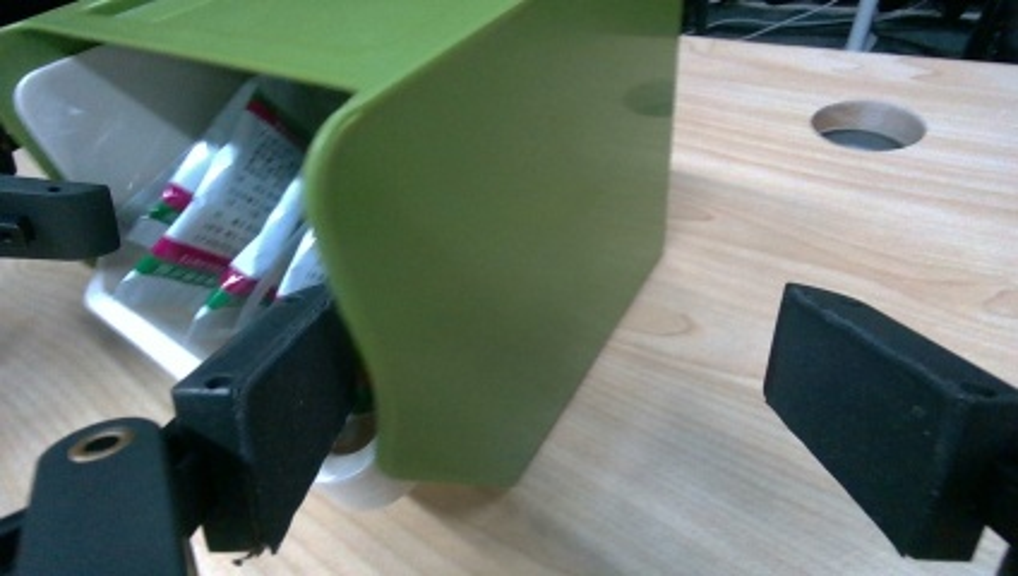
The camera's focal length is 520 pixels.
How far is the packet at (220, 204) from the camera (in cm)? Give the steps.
Actual size ≈ 7.1 cm
Edge pixels: (139, 308), (286, 121)
Size in the image = √((286 − 139)² + (308 − 121)²) = 238 px
Distance = focal length × actual size ÷ size in the image = 520 × 7.1 ÷ 238 = 15.5 cm
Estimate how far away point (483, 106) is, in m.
0.090
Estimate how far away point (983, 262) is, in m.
0.192
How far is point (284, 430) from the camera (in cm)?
6.9
